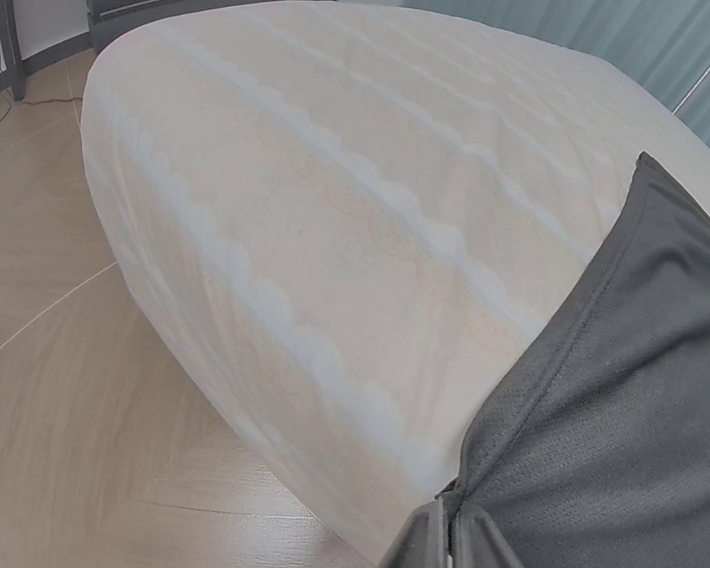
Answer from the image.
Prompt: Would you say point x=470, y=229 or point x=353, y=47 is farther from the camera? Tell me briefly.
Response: That's point x=353, y=47.

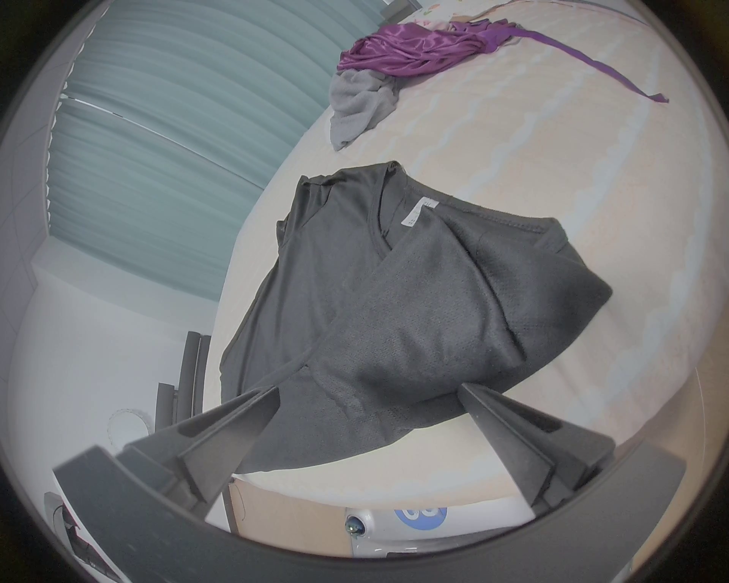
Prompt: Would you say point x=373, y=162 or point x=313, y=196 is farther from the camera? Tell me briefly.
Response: That's point x=313, y=196.

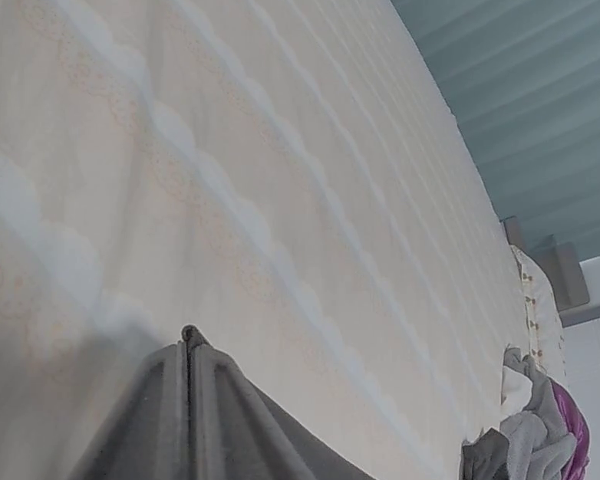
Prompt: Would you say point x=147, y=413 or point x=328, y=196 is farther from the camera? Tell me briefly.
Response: That's point x=328, y=196.

